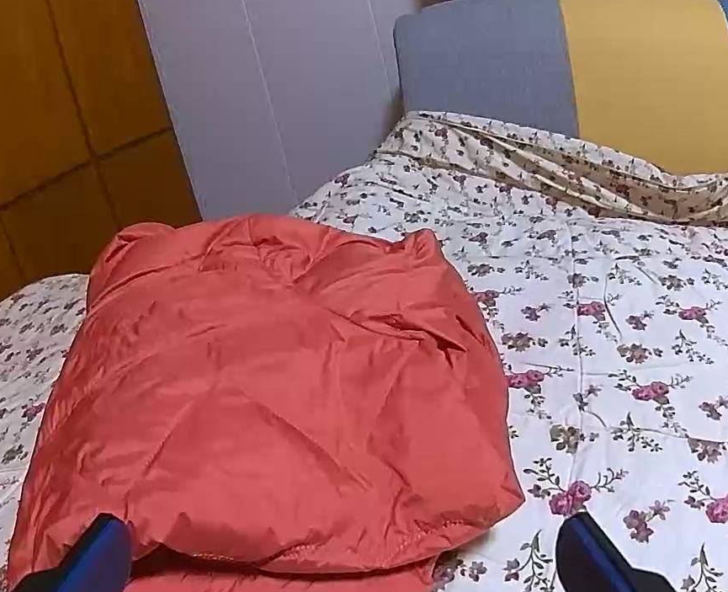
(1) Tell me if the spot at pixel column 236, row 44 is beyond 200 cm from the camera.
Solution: No.
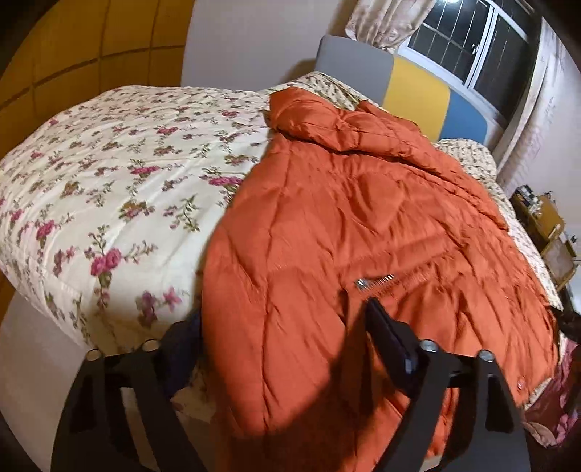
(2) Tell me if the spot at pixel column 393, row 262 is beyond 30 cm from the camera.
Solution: No.
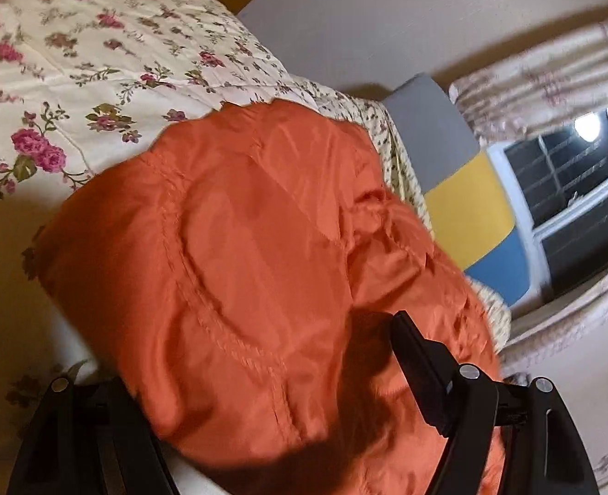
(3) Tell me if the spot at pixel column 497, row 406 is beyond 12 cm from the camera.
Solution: No.
